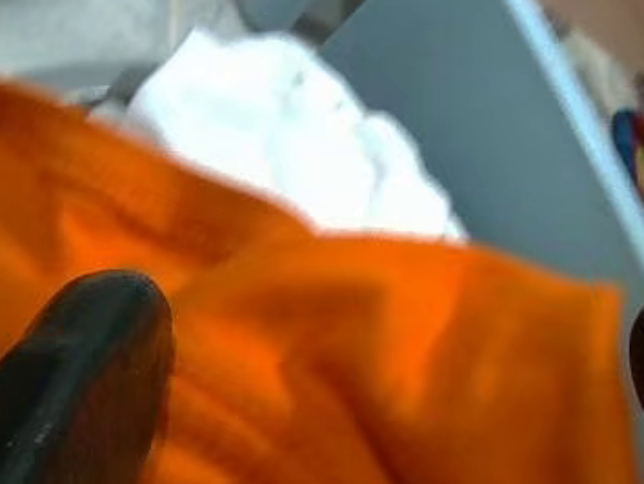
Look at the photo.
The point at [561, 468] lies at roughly 4 inches from the camera.
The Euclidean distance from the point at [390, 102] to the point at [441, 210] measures 5 inches.
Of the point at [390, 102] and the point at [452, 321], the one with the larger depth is the point at [390, 102].
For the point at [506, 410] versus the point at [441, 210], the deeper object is the point at [441, 210].
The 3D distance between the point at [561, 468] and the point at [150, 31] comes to 41 inches.
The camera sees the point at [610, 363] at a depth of 4 inches.
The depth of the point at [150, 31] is 41 inches.
